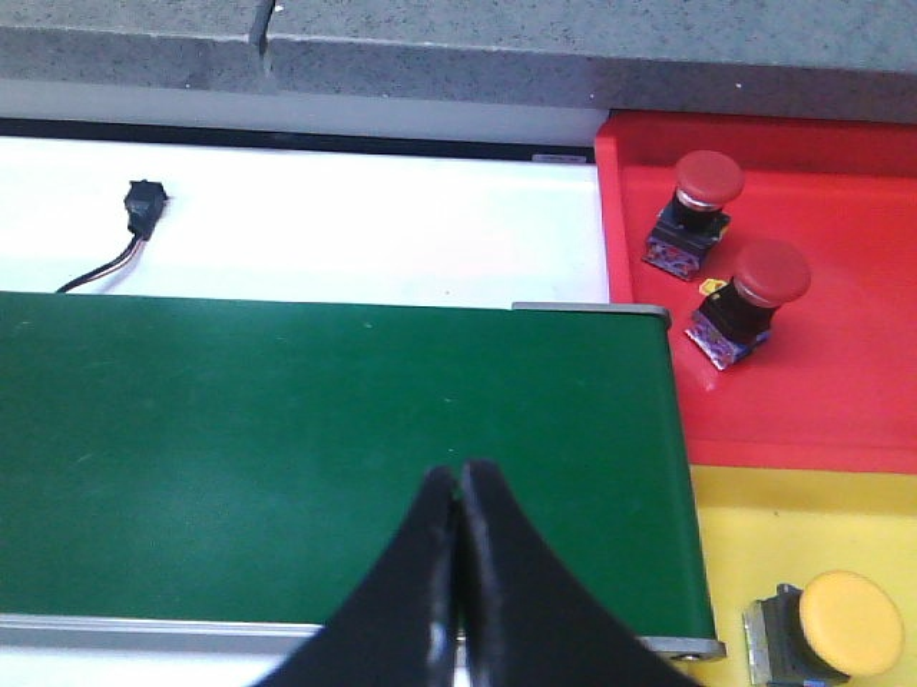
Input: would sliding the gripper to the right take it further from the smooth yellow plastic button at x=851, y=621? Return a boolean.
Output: False
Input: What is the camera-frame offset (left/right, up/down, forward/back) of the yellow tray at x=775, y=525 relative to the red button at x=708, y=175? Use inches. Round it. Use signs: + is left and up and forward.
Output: -1, -7, -1
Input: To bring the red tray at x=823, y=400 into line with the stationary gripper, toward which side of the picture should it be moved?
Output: left
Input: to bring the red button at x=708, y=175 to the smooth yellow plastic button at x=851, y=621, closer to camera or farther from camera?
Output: closer
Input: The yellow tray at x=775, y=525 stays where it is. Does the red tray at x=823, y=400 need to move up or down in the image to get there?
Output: down
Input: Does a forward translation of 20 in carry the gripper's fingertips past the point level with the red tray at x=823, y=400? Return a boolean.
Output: True
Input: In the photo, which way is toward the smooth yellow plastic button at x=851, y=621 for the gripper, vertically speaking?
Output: down
